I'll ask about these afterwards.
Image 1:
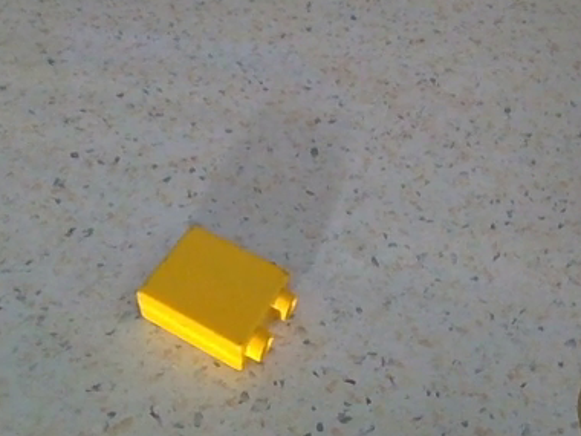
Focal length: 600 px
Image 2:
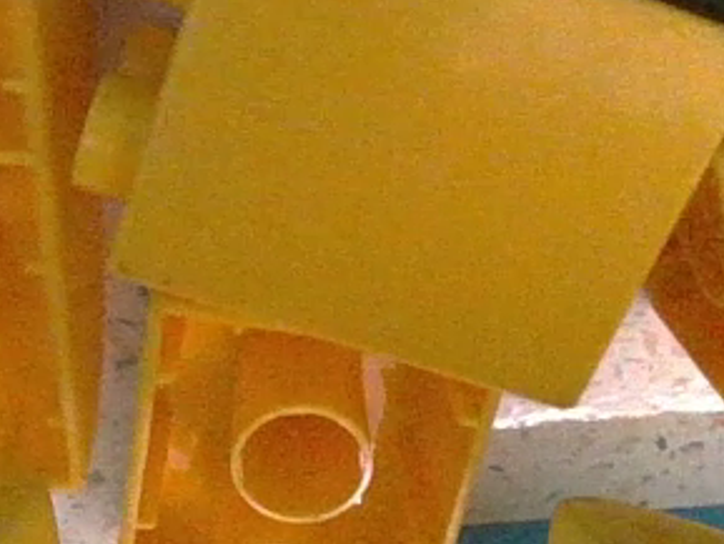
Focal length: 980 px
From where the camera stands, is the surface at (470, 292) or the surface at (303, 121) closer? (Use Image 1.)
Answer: The surface at (470, 292) is in front.
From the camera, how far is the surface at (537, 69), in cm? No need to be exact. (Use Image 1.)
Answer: I'd estimate 29 centimeters.
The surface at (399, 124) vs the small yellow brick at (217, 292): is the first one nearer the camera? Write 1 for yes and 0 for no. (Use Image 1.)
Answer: 0
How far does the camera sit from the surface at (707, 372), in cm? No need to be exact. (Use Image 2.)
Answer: Its depth is about 10 centimeters.
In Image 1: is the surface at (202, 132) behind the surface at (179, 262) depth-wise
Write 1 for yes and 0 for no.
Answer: 1
